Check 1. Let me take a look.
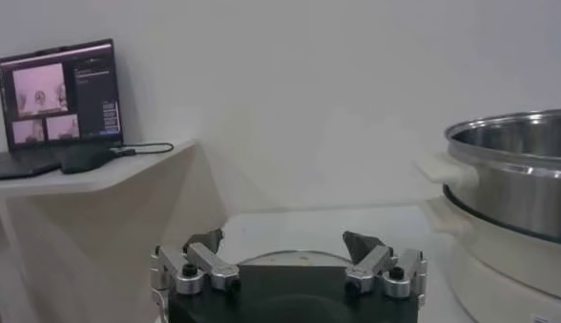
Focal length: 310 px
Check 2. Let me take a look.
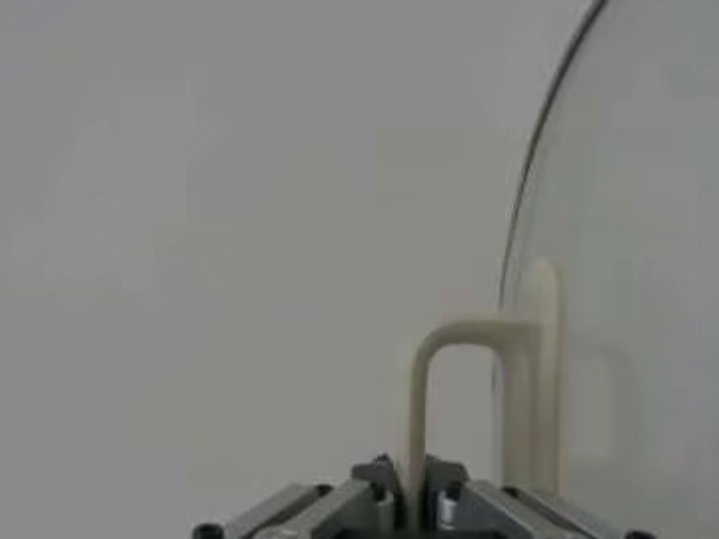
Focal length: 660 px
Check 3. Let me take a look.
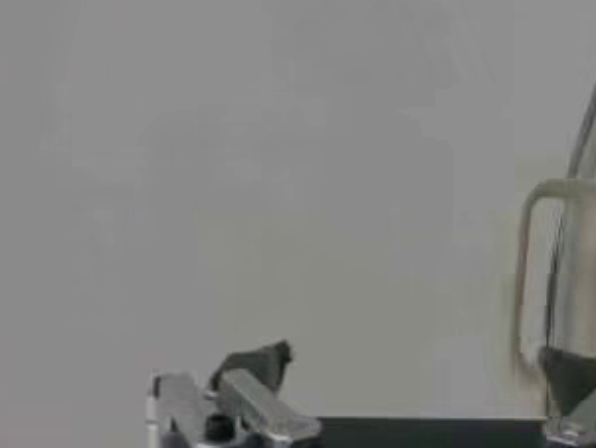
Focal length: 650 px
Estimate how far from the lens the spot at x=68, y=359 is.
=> 67.7 centimeters.
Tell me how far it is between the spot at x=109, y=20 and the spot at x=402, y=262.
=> 37.3 centimeters.
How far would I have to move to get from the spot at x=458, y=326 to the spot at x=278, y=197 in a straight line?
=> 21.8 centimeters.
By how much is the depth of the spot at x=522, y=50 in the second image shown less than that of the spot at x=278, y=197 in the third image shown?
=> 9.3 centimeters.
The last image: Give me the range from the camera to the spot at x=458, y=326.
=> 62.2 centimeters.
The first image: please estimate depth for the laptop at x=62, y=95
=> 78.2 centimeters.
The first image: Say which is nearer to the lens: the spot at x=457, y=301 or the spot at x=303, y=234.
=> The spot at x=457, y=301.
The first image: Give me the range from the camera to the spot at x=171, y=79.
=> 76.9 centimeters.
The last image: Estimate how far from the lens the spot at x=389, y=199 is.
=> 64.2 centimeters.
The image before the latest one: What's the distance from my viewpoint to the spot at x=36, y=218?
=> 62.2 centimeters.
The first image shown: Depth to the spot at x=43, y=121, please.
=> 80.0 centimeters.
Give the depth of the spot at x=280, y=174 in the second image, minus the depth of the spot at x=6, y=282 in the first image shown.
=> -40.5 centimeters.
